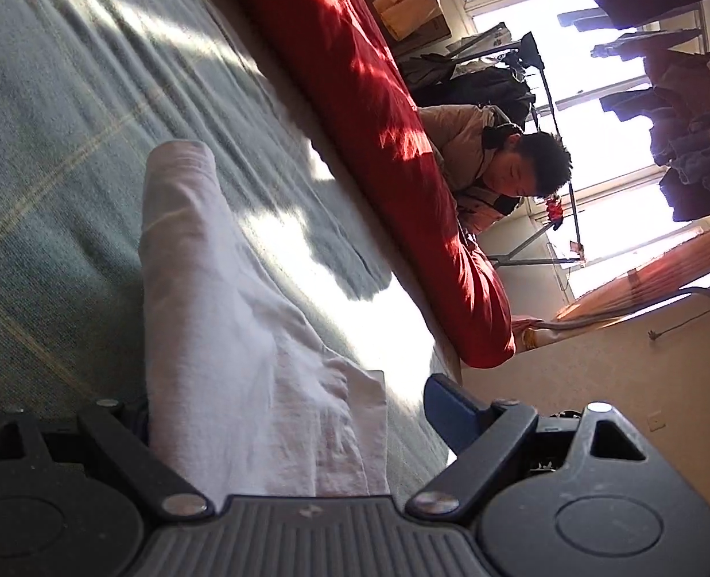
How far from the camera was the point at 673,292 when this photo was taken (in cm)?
184.2

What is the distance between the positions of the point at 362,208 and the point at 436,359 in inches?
14.40

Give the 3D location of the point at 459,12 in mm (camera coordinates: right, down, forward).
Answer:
(610, -1489, 1939)

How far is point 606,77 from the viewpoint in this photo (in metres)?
2.133

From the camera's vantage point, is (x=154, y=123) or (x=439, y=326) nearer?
(x=154, y=123)

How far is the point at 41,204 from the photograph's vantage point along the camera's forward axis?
0.161 m

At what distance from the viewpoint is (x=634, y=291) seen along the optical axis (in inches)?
75.37

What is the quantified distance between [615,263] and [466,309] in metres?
1.957

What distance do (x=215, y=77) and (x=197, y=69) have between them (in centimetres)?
2.8

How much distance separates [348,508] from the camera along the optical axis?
0.203 ft

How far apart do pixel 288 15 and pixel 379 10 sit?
3.846 ft

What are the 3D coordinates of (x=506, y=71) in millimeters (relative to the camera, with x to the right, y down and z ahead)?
(691, -941, 1634)

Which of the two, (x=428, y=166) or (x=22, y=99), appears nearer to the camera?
(x=22, y=99)

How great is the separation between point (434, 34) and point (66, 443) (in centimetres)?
191.2

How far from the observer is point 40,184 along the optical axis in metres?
0.162

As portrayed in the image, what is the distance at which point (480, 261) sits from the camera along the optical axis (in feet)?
4.002

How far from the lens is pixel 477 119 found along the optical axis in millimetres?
1124

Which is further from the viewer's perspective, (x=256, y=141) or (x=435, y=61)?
(x=435, y=61)

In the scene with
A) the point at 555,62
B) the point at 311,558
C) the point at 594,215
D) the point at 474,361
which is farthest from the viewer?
the point at 594,215

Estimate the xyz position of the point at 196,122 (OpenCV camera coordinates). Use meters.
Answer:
(-0.128, -0.137, 0.317)

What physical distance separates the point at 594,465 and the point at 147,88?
331 mm

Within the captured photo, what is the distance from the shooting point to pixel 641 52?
1.535 metres

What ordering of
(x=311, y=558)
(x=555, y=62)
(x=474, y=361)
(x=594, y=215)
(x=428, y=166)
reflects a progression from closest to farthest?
1. (x=311, y=558)
2. (x=428, y=166)
3. (x=474, y=361)
4. (x=555, y=62)
5. (x=594, y=215)
